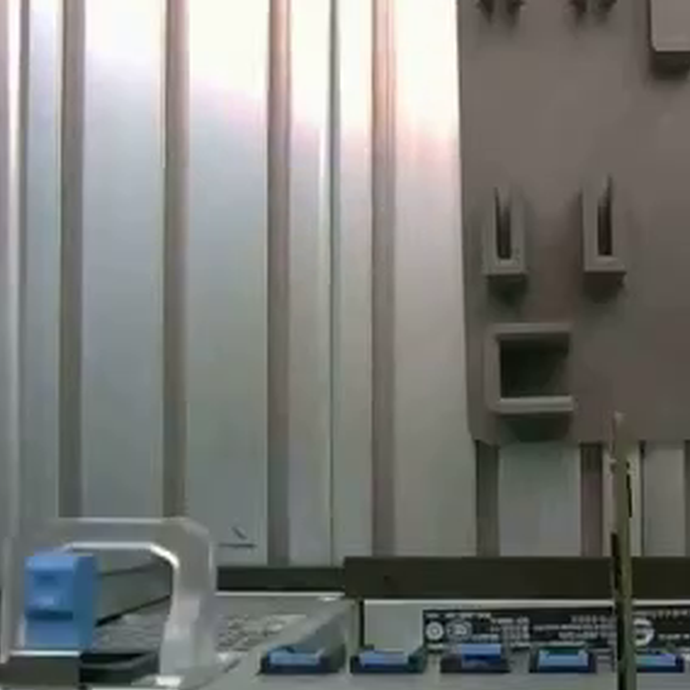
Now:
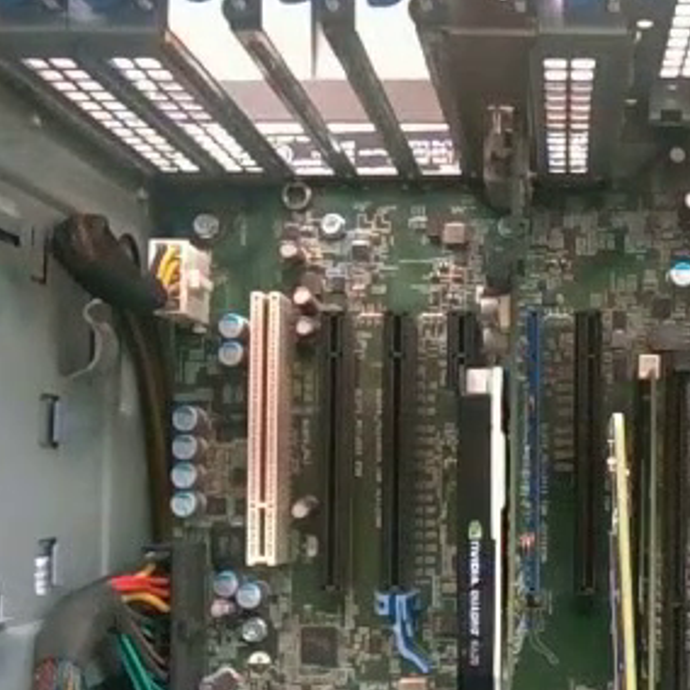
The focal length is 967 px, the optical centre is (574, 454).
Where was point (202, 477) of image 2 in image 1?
out of view
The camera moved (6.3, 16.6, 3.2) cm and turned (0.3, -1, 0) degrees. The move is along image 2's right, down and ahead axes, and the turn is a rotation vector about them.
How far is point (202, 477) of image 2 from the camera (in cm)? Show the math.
Same point in image 1: out of view, so can't triangulate
Depth ≈ 30.9 cm
